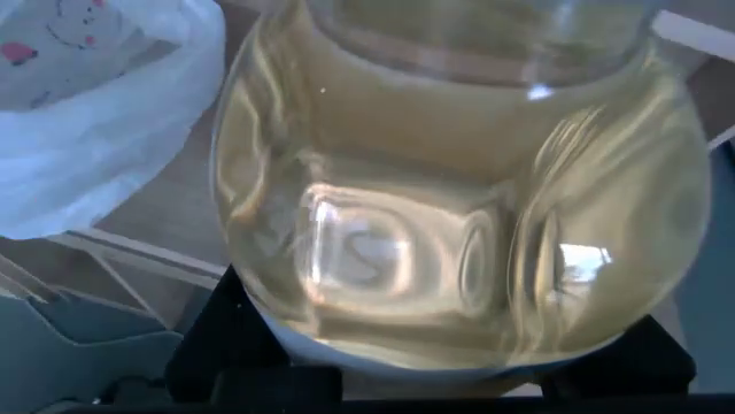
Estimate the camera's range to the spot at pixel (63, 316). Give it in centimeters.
88.8 centimeters.
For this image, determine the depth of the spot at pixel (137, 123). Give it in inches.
17.0 inches.
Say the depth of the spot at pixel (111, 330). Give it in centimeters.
90.2 centimeters.
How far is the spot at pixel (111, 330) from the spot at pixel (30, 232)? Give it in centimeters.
67.1 centimeters.
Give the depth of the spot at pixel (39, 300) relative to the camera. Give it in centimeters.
83.4 centimeters.
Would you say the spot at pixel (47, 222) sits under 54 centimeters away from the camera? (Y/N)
Y.
